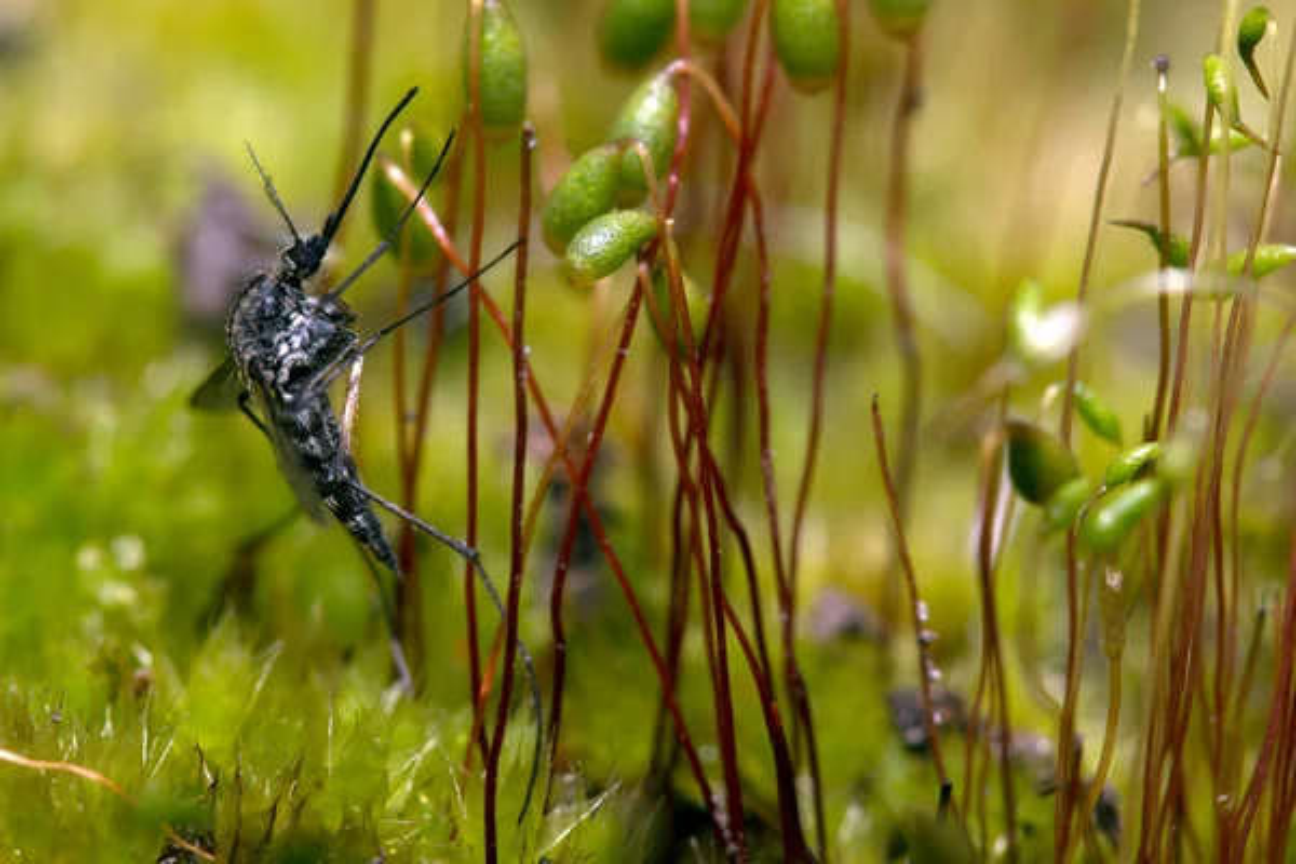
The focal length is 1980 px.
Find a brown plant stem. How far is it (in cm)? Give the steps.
Pixel: (519, 474)
Edges: (519, 817), (525, 124)
Span in the image = √((525 − 519)² + (817 − 124)²) = 693 px
Real span ≈ 1.3 cm
Distance = focal length × real span / span in the image = 1980 × 1.3 / 693 = 3.7 cm
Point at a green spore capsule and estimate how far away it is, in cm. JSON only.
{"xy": [646, 130], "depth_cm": 3.6}
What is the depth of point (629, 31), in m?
0.038
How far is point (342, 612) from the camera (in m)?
0.043
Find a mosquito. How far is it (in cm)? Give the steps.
Pixel: (301, 379)
Edges: (249, 145), (528, 800)
Span in the image = √((528 − 249)² + (800 − 145)²) = 712 px
Real span ≈ 1.3 cm
Distance = focal length × real span / span in the image = 1980 × 1.3 / 712 = 3.6 cm
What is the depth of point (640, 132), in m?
0.036
